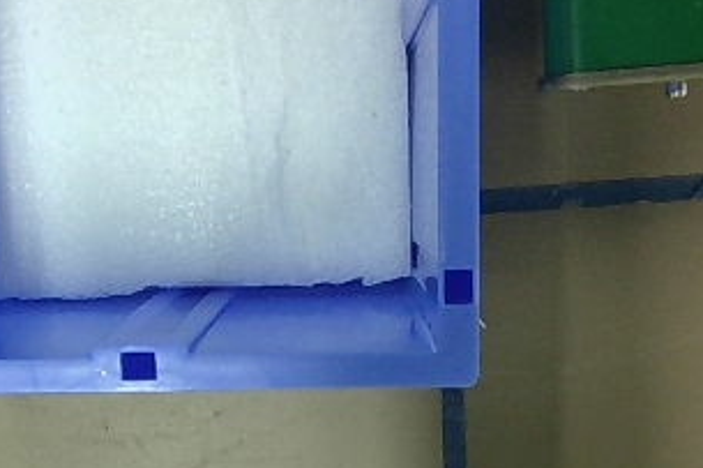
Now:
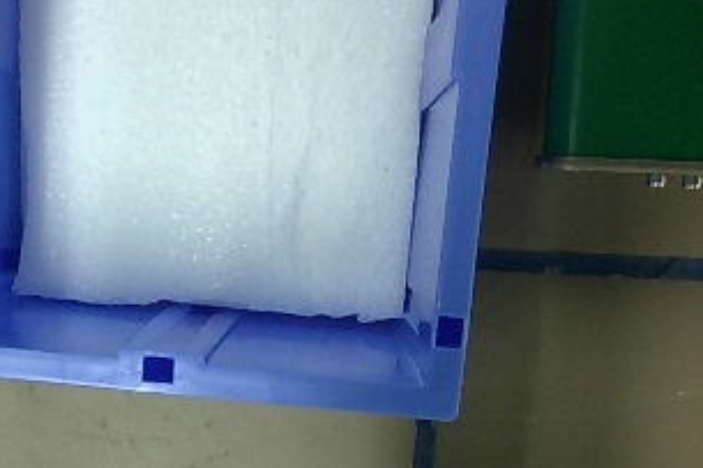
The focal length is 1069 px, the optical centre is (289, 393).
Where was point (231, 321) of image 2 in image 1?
[223, 302]
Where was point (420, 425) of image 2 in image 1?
[443, 391]
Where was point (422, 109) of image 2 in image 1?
[407, 42]
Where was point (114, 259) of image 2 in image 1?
[91, 248]
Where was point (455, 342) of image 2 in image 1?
[465, 297]
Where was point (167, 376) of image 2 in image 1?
[149, 372]
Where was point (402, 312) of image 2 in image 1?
[410, 269]
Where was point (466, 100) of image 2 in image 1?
[447, 20]
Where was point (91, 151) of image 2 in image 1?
[51, 133]
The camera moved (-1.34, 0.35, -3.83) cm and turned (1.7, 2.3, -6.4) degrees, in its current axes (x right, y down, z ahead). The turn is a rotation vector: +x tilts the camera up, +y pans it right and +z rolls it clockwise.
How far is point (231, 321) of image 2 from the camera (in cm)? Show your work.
Match in image 1: (223, 302)
Lens distortion: small
Corrected for the turn = (223, 302) rotated by (-1.7, -2.3, 6.4) degrees = (189, 324)
Disparity in x = 189 − 231 = -42 px
Pixels from centre = 189 − 289 = -100 px
Depth = (focal length × move right − pixels from centre × move ahead) / disparity = (1069 × (-1.34) − (-100) × (-3.83)) / (-42) = (-1432.46 − 383) / (-42) = -1815.46 / (-42) = 43.2 cm
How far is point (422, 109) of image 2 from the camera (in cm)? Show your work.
Match in image 1: (407, 42)
Lens distortion: small
Corrected for the turn = (407, 42) rotated by (-1.7, -2.3, 6.4) degrees = (399, 91)
Disparity in x = 399 − 422 = -23 px
Pixels from centre = 399 − 289 = 110 px
Depth = (focal length × move right − pixels from centre × move ahead) / disparity = (1069 × (-1.34) − 110 × (-3.83)) / (-23) = (-1432.46 − (-421.3)) / (-23) = -1011.16 / (-23) = 44.0 cm
